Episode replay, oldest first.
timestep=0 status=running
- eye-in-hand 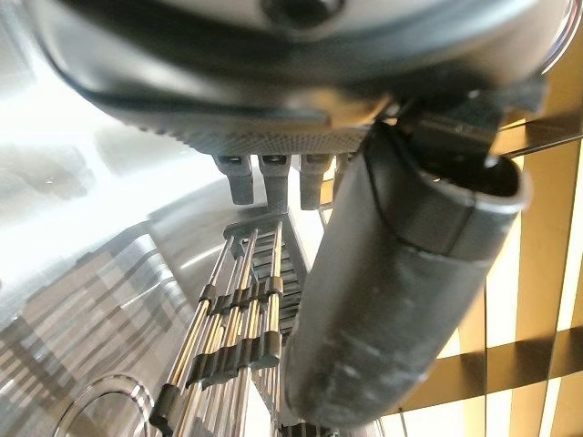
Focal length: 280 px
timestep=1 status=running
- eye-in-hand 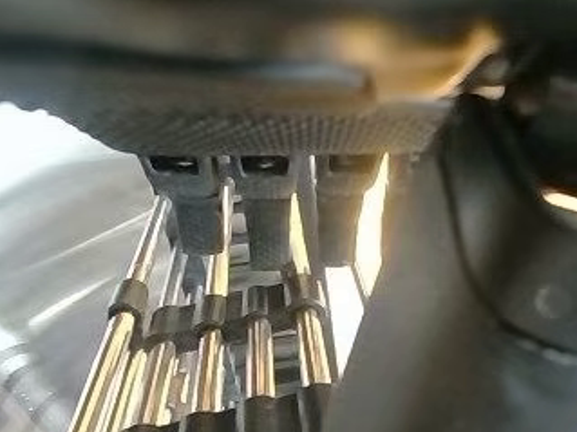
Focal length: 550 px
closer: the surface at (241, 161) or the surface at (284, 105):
The surface at (284, 105).
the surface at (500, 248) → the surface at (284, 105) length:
1.3 in.
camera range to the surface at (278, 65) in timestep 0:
1.8 in.
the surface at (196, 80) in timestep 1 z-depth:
2.6 in.
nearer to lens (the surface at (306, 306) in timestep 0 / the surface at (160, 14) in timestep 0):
The surface at (160, 14) in timestep 0.
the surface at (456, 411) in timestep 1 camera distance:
1.9 in.
